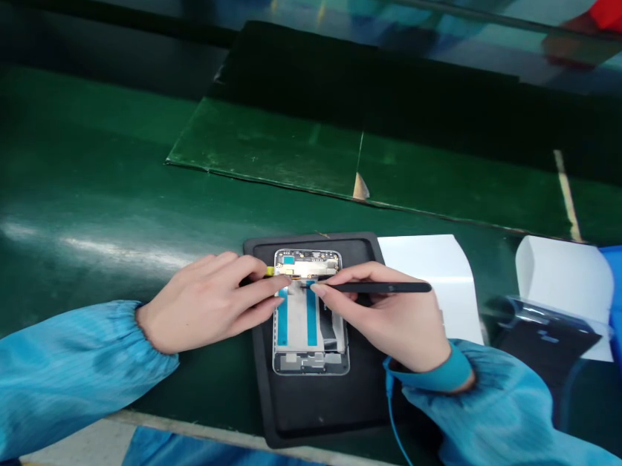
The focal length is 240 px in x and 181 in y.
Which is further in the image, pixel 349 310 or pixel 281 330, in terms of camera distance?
pixel 281 330

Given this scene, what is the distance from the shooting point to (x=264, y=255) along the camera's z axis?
0.26 metres

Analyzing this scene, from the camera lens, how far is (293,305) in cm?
25.1

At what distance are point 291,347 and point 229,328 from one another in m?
0.08

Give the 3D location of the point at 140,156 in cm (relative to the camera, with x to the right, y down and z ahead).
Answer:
(-22.4, -13.5, 27.3)

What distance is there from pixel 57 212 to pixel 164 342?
0.793ft

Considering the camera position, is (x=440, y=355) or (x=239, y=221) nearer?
(x=440, y=355)

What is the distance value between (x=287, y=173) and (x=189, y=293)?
226mm

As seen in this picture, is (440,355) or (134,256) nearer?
(440,355)

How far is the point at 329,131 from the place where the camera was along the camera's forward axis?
0.36 metres

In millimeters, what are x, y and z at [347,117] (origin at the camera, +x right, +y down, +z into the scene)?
(50, -225, 373)

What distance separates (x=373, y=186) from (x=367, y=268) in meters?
0.17

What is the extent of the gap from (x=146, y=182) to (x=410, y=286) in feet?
1.05

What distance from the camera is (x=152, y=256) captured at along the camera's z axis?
0.769ft

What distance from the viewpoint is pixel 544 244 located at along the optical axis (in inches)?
14.48

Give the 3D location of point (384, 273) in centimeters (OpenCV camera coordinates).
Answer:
(6.0, 4.6, 21.9)

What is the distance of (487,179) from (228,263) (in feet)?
1.30

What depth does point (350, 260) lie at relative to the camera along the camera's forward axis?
0.29 meters

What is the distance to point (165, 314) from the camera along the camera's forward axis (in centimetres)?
16.5

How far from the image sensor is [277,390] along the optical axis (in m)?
0.22

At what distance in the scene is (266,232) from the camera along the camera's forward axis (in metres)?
0.28
